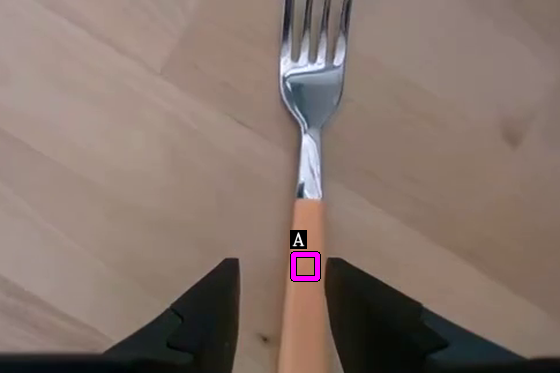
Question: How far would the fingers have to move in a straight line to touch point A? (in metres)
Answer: 0.028

